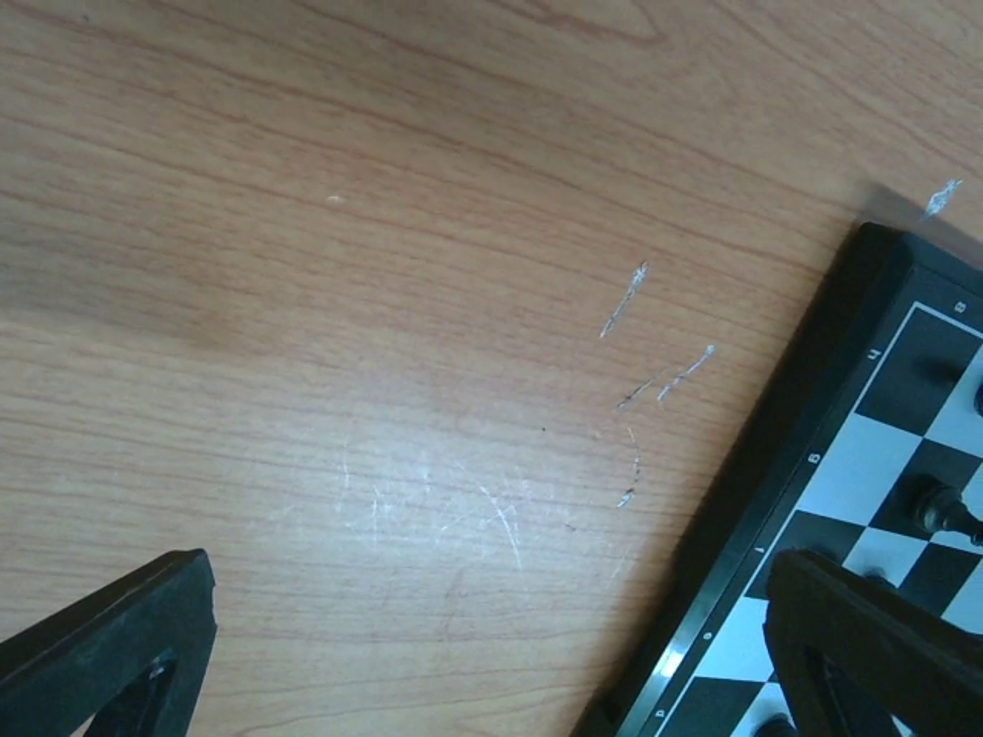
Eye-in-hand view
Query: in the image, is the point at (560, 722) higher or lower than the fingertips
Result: Lower.
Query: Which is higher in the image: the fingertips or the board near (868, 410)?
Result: The board near (868, 410).
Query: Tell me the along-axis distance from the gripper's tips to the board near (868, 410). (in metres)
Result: Approx. 0.073 metres.
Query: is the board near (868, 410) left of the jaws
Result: No.
